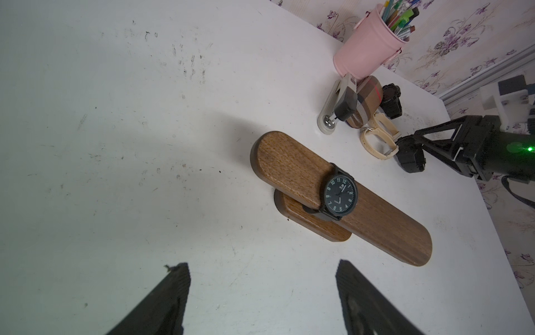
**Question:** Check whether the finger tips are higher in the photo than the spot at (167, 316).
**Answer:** Yes.

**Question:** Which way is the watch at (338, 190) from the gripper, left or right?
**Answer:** right

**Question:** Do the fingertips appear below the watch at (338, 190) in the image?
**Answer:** Yes.

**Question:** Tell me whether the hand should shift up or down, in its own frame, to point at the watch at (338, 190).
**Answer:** The gripper should go down.

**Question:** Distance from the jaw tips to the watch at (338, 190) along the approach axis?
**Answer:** Estimated 10.0 cm.

